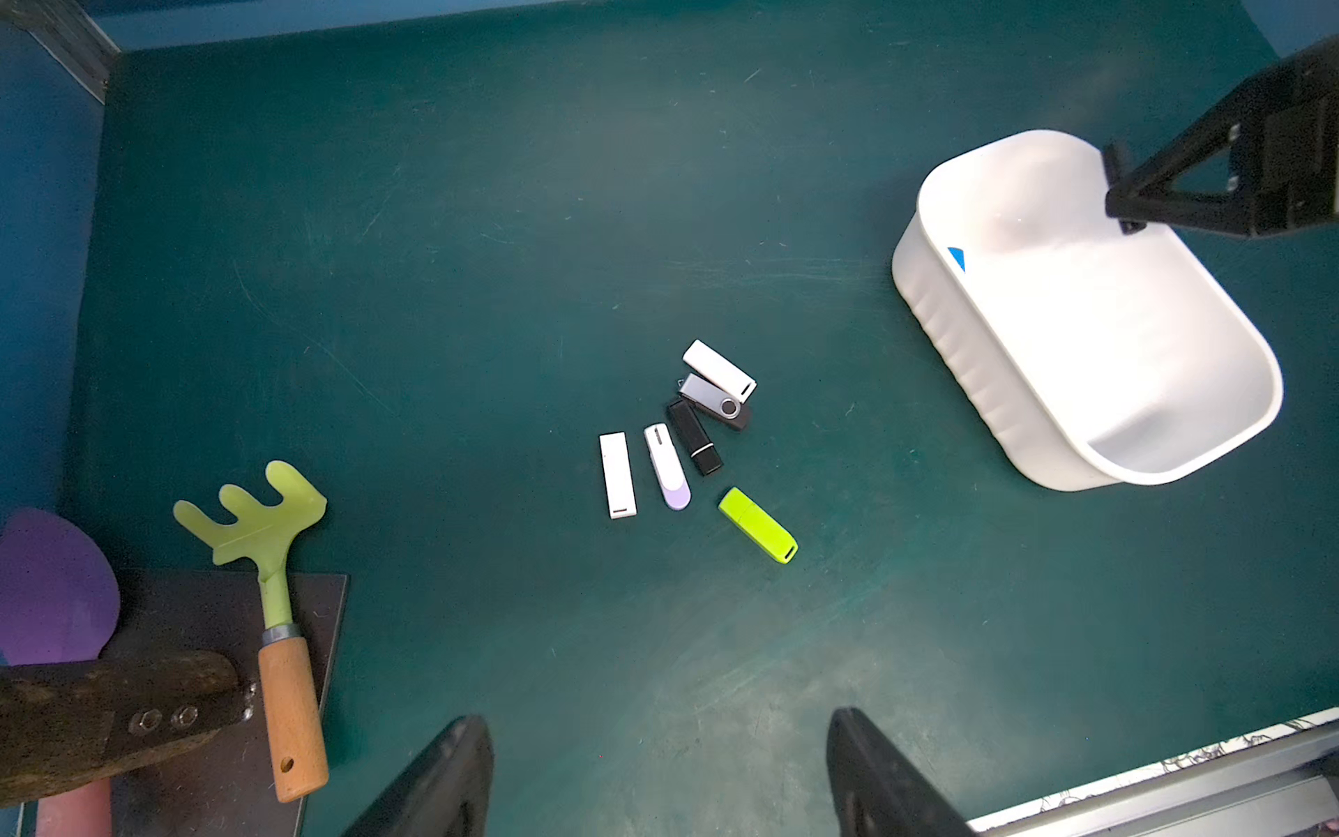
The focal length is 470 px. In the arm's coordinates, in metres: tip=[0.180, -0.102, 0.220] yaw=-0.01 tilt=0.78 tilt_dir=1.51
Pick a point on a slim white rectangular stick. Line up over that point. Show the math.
Slim white rectangular stick: pixel (611, 443)
Spot straight below the gripper: (647, 630)
Error right in the image ~ -0.026 m
Error up in the image ~ 0.114 m
Image right, in the arm's axes = (cos(yaw), sin(yaw)) = (cos(-0.01), sin(-0.01)) = (1.000, -0.010)
Image up, in the arm's axes = (-sin(yaw), cos(yaw)) = (0.010, 1.000)
Move = error right * image right + error up * image up = -0.026 * (1.000, -0.010) + 0.114 * (0.010, 1.000) = (-0.025, 0.114) m
New position = tip + move = (0.180, -0.102) + (-0.025, 0.114) = (0.155, 0.012) m
Length of the move = sqrt((-0.025)**2 + 0.114**2) = 0.117 m
Lined up before the move (within 0.02 m)? 0.117 >= 0.02, so no
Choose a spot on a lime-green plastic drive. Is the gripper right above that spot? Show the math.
Lime-green plastic drive: pixel (741, 510)
Spot straight below the gripper: (647, 630)
Error right in the image ~ 0.063 m
Error up in the image ~ 0.072 m
Image right, in the arm's axes = (cos(yaw), sin(yaw)) = (cos(-0.01), sin(-0.01)) = (1.000, -0.010)
Image up, in the arm's axes = (-sin(yaw), cos(yaw)) = (0.010, 1.000)
Move = error right * image right + error up * image up = 0.063 * (1.000, -0.010) + 0.072 * (0.010, 1.000) = (0.064, 0.071) m
New position = tip + move = (0.180, -0.102) + (0.064, 0.071) = (0.244, -0.031) m
Length of the move = sqrt(0.064**2 + 0.071**2) = 0.096 m
Lined up (within 0.02 m)? 0.096 >= 0.02, so no
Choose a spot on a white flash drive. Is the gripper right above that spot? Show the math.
White flash drive: pixel (676, 492)
Spot straight below the gripper: (647, 630)
Error right in the image ~ 0.019 m
Error up in the image ~ 0.081 m
Image right, in the arm's axes = (cos(yaw), sin(yaw)) = (cos(-0.01), sin(-0.01)) = (1.000, -0.010)
Image up, in the arm's axes = (-sin(yaw), cos(yaw)) = (0.010, 1.000)
Move = error right * image right + error up * image up = 0.019 * (1.000, -0.010) + 0.081 * (0.010, 1.000) = (0.020, 0.081) m
New position = tip + move = (0.180, -0.102) + (0.020, 0.081) = (0.200, -0.021) m
Length of the move = sqrt(0.020**2 + 0.081**2) = 0.083 m
Lined up (within 0.02 m)? 0.083 >= 0.02, so no
